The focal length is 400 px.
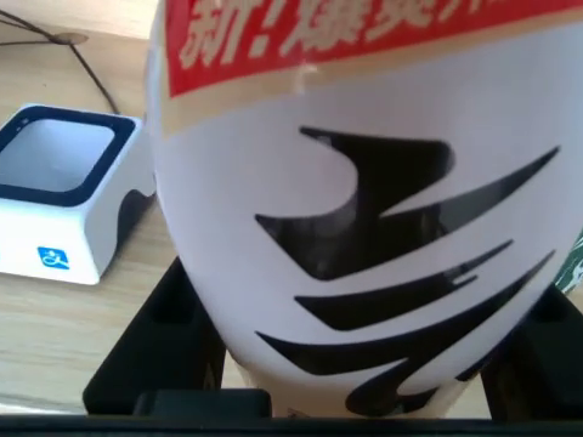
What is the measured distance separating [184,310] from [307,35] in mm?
64

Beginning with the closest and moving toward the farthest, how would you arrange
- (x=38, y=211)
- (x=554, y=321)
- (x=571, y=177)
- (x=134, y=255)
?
(x=571, y=177) < (x=554, y=321) < (x=38, y=211) < (x=134, y=255)

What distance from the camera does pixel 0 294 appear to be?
0.849 feet

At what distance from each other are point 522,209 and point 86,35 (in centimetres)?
63.7

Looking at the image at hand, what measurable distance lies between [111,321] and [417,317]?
0.234 meters

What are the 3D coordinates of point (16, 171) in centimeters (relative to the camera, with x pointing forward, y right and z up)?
(25.8, -17.3, 2.9)

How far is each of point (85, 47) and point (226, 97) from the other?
0.573m

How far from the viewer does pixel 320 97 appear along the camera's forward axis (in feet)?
0.159

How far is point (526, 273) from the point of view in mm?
62

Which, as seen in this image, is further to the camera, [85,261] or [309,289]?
[85,261]

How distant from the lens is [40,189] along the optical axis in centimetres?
24.9

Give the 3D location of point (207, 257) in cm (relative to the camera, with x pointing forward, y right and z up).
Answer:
(6.8, -1.4, -0.7)

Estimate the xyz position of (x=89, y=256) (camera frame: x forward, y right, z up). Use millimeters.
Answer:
(251, -124, -24)

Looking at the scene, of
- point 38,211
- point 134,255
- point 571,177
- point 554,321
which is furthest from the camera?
point 134,255

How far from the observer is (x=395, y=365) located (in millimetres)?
69

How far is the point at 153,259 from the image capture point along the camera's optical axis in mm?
287

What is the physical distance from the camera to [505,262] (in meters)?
0.059

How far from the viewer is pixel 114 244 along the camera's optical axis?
0.275m

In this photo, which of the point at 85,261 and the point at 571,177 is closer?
the point at 571,177

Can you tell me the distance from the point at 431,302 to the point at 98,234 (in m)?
0.242

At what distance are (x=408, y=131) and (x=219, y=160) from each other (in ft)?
0.086

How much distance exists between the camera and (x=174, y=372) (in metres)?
0.072
